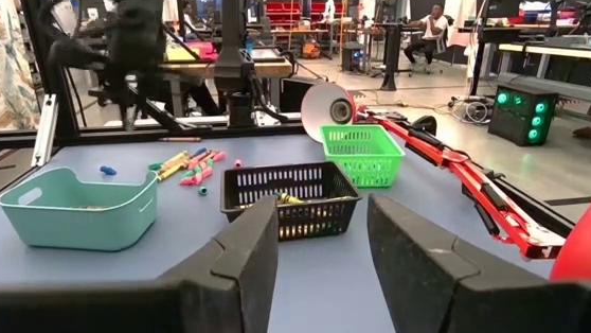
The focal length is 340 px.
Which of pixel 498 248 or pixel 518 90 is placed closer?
pixel 498 248

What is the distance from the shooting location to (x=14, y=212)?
35.2 cm

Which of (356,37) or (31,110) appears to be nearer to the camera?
(31,110)

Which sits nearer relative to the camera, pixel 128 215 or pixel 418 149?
pixel 128 215

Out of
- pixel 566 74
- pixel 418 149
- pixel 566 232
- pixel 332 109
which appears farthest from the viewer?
pixel 566 74

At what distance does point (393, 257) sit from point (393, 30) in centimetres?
471.5

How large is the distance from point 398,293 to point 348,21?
474.1cm

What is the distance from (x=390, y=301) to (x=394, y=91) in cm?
459.3

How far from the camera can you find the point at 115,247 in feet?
1.22

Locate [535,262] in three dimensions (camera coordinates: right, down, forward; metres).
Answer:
(0.252, 0.101, 0.366)

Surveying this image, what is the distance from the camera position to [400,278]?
3.21 inches

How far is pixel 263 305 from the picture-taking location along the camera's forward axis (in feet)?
0.27

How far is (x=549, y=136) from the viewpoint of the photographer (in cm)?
347.4

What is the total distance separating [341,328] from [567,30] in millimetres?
4189

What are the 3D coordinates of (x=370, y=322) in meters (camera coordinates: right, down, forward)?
(0.062, 0.131, 0.291)

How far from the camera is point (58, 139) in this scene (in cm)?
69.2

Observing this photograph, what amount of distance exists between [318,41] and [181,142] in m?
4.11

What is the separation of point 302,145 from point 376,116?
0.17m

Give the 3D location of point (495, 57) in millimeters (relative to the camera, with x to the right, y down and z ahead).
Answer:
(2325, -1267, 4004)

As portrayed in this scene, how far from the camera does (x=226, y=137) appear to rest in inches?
29.49

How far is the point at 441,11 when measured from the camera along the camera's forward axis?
4141mm

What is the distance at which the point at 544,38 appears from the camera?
3270mm

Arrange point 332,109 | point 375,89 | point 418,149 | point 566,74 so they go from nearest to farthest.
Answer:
1. point 418,149
2. point 332,109
3. point 566,74
4. point 375,89
